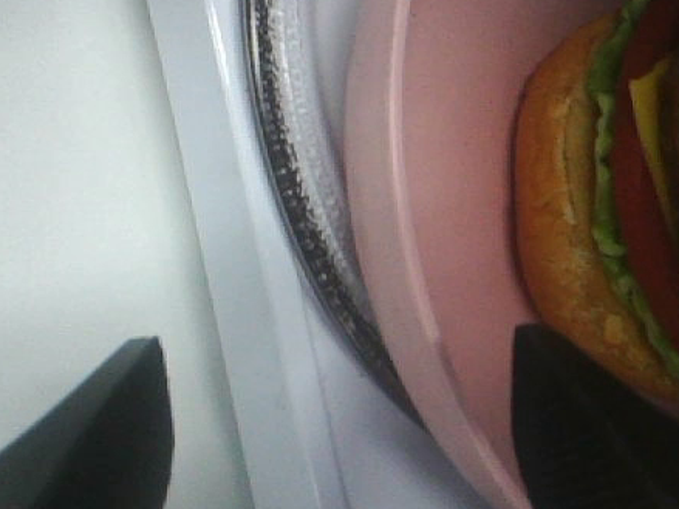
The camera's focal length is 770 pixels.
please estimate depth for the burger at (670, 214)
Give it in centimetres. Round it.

18 cm

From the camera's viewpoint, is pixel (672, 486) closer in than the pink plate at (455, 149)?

yes

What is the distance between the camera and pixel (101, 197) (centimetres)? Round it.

19 cm

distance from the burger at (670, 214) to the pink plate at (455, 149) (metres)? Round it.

0.05 m

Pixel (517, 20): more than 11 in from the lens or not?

no

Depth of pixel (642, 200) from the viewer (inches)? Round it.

7 in

